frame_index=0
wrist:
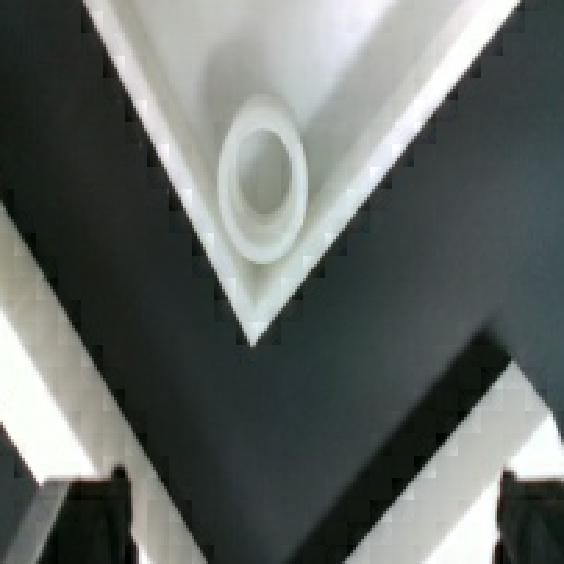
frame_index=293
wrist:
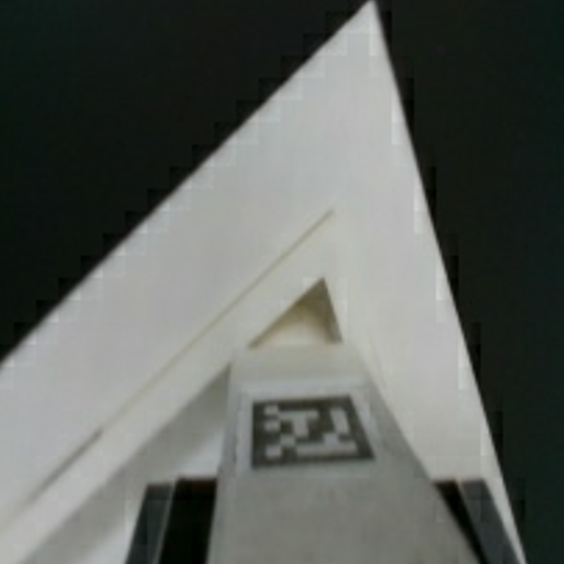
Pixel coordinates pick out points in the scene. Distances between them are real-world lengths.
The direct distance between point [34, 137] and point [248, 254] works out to 7.3 cm.
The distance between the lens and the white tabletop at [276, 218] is 10.4 cm.
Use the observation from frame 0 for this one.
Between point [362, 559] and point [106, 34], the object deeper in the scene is point [362, 559].
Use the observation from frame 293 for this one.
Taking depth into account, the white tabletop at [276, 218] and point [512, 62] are 7.7 cm apart.
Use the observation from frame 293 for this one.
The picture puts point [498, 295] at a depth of 13.6 cm.
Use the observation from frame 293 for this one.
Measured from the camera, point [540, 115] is 12.9 cm away.
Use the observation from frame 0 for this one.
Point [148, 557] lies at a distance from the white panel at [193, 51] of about 11.6 cm.
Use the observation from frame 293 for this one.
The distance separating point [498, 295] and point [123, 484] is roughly 11.4 cm.
